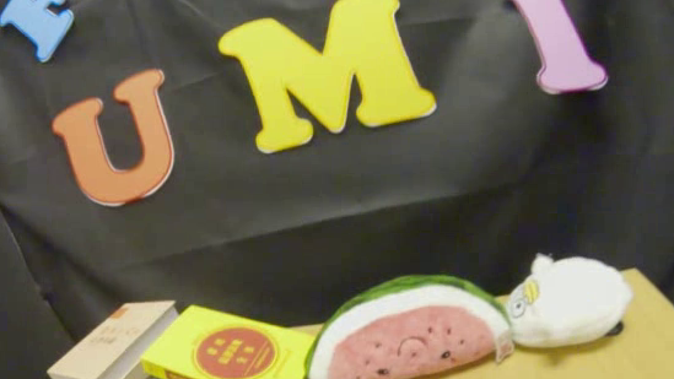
* **the small white plush at 571,299 depth (from camera) (centimetres):** 42.1
* **the watermelon plush at 413,335 range from camera (centimetres):** 46.7
* **distance camera to the tan book at 112,341 (centimetres):** 55.2
* **pixel 533,319 depth from viewpoint (centimetres):** 43.9
* **proximity winner pixel 76,12 vs the yellow book at 232,358:** yellow book at 232,358
* **pixel 608,184 camera range (centimetres):** 66.1
* **true distance pixel 485,43 to the watermelon plush at 413,335 (centimetres):** 57.7
* **pixel 448,25 behind pixel 480,345 (depth) (centimetres):** 18.2
